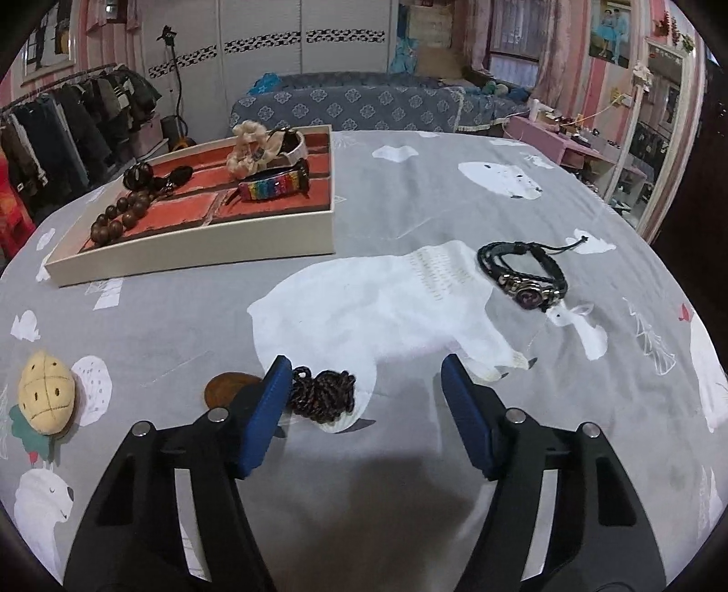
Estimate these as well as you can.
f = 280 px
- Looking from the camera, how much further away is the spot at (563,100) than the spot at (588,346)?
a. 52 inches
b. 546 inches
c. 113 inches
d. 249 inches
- a.
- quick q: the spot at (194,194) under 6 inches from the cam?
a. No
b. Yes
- a.
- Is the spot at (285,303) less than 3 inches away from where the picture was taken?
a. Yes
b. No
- b.
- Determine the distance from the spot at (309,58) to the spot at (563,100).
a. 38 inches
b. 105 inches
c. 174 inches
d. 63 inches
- b.
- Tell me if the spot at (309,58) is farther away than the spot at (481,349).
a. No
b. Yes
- b.
